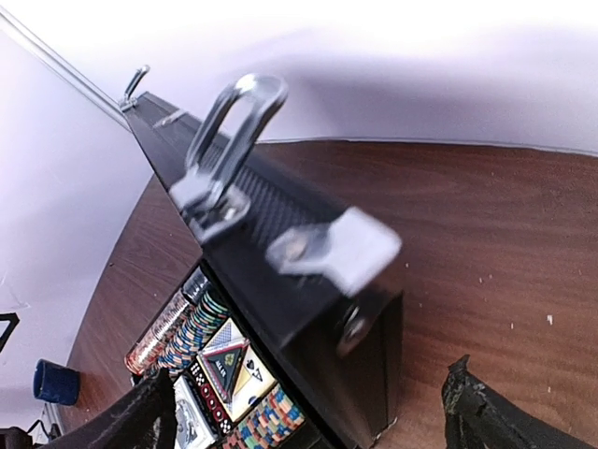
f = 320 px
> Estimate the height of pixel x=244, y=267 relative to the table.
approximately 0.220m
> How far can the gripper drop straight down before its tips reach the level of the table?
approximately 0.173m
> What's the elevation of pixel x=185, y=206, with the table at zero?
approximately 0.228m
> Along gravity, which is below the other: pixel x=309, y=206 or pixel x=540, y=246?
pixel x=540, y=246
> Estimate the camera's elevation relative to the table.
approximately 0.265m
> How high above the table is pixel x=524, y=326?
approximately 0.000m
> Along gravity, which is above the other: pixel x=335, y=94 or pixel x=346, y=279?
pixel x=346, y=279
